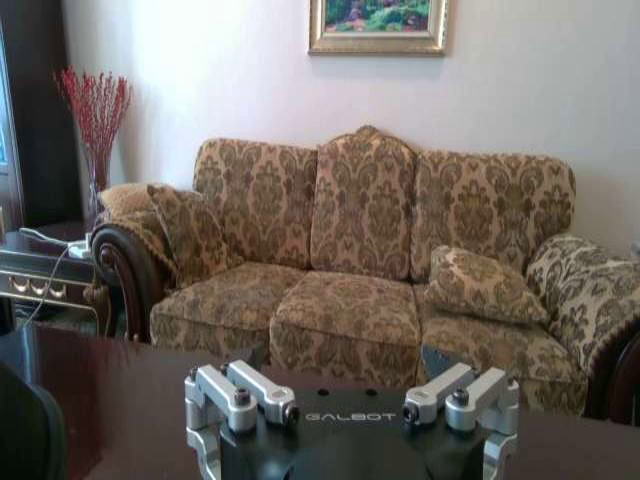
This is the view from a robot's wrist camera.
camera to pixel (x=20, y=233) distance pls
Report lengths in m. 1.821 m from the camera.
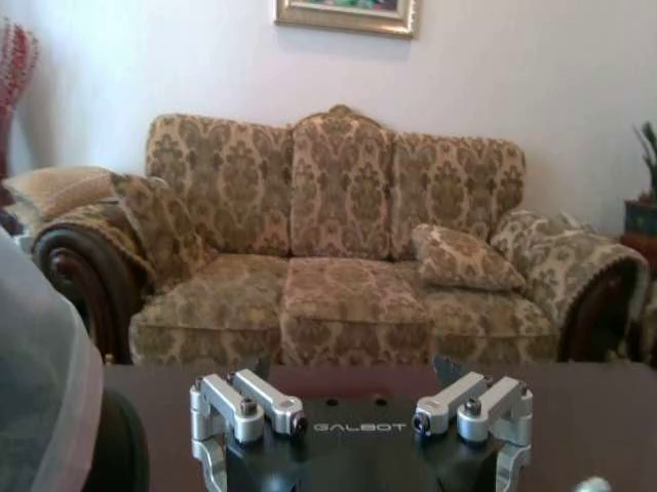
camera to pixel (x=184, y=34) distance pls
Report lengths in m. 1.829 m from the camera.
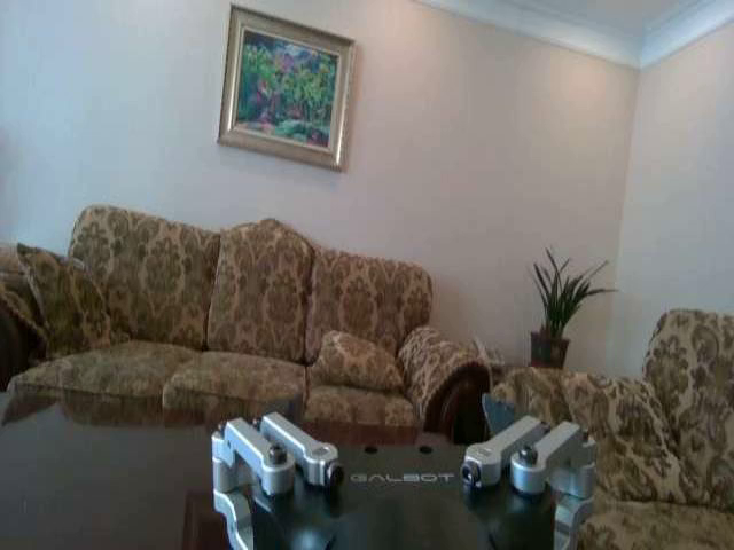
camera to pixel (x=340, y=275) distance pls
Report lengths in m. 2.187 m from the camera.
